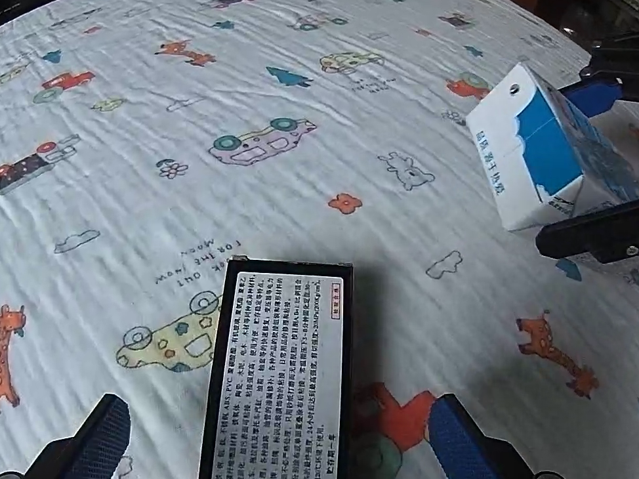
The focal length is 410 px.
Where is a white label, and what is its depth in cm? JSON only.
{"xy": [269, 442], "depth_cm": 11.3}
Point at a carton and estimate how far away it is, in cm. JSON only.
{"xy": [546, 153], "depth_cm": 11.6}
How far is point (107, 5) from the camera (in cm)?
30.3
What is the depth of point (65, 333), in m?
0.15
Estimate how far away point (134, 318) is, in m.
0.15
